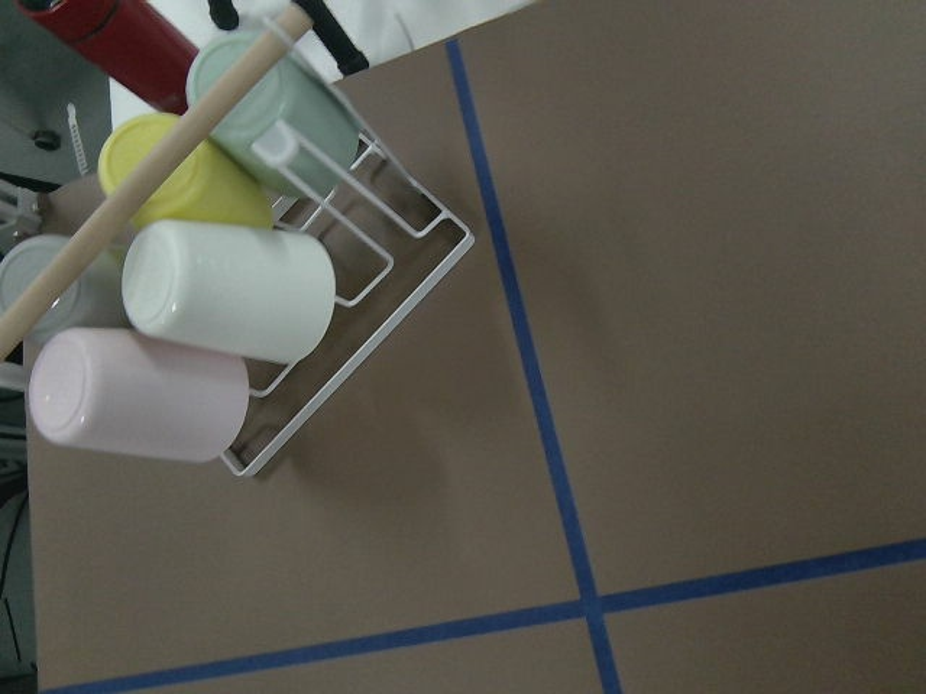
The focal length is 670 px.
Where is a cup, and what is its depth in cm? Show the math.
Location: (239, 289)
Edge pixels: (123, 277), (334, 304)
Size in the image = √((334 - 123)² + (304 - 277)²) = 213 px
Real size ≈ 10.2 cm
Depth = focal length × real size / size in the image = 670 × 10.2 / 213 = 32.1 cm
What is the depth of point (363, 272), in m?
0.464
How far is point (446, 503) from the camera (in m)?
0.418
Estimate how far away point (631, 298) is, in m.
0.408
